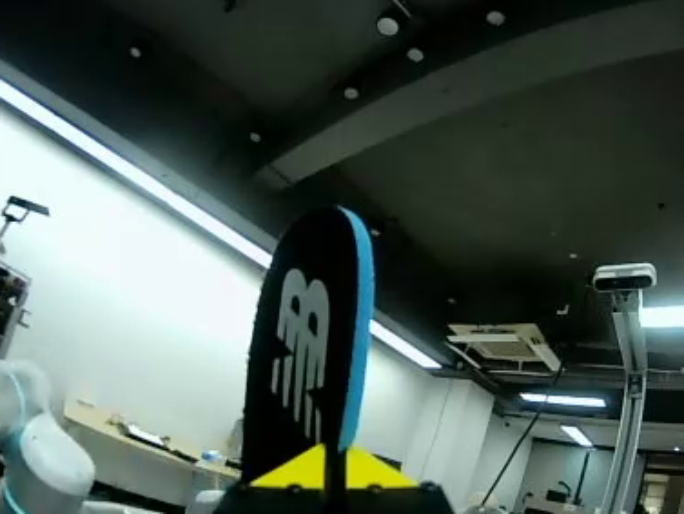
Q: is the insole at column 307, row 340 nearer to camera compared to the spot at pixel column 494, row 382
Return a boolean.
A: true
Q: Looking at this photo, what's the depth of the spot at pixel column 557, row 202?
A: 2.7m
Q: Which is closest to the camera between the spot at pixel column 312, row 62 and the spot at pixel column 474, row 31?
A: the spot at pixel column 474, row 31
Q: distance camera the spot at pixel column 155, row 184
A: 2.8m
